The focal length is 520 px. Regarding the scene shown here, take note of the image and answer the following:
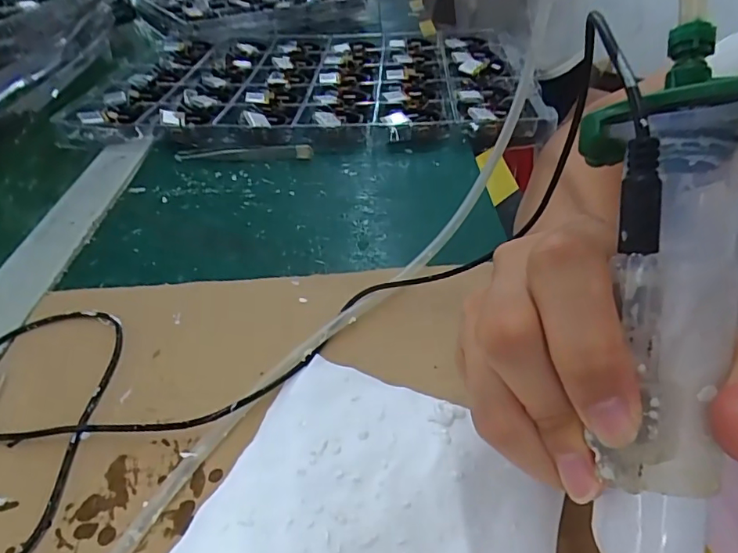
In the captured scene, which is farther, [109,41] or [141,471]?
[109,41]

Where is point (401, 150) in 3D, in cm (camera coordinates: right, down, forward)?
(2.8, -10.7, 44.5)

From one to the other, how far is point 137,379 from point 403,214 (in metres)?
0.199

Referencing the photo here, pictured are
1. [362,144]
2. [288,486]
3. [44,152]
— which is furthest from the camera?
[44,152]

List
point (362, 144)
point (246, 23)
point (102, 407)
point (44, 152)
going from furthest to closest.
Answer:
point (246, 23)
point (44, 152)
point (362, 144)
point (102, 407)

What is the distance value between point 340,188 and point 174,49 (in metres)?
0.380

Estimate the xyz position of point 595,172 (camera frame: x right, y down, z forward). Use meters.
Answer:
(0.124, -0.057, 0.287)

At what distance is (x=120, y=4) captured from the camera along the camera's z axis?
3.176ft

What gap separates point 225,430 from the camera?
22.2 centimetres

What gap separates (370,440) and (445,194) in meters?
0.223

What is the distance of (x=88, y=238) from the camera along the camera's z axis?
13.94 inches

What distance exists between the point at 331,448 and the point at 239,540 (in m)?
0.047

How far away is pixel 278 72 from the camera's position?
58.4cm

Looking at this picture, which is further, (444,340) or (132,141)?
(132,141)

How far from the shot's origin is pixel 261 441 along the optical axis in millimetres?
215

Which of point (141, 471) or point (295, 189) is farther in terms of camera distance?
point (295, 189)

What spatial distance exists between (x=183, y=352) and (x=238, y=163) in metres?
0.215

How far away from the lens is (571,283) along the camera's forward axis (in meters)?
0.117

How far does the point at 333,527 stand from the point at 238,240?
0.210 metres

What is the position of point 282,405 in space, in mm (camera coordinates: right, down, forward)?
(-38, 57, 230)

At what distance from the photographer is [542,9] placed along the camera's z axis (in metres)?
1.000

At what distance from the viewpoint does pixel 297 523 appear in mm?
189

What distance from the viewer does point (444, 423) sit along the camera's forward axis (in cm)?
21.8
